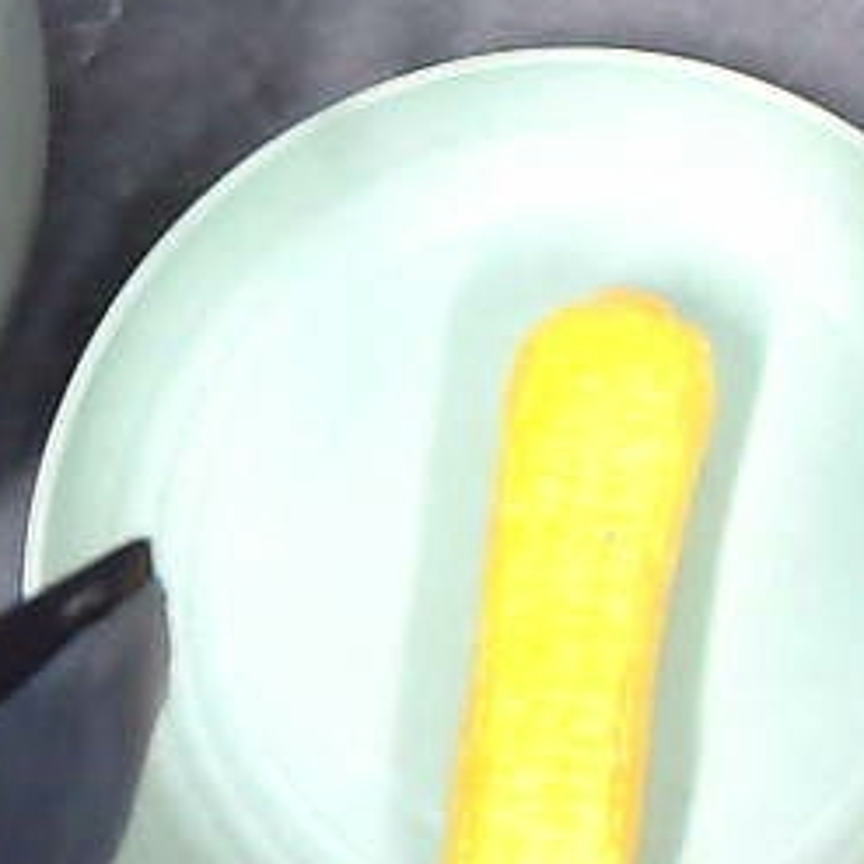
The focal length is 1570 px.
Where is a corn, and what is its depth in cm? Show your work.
Pixel: (606, 438)
Edges: (477, 663), (651, 687)
Size in the image = sqrt((651 - 477)**2 + (687 - 663)**2) = 176 px
Physical size ~ 3.1 cm
Distance = focal length * physical size / size in the image = 1570 * 3.1 / 176 = 27.7 cm
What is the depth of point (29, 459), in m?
0.334
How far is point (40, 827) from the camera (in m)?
0.105
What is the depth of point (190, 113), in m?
0.356
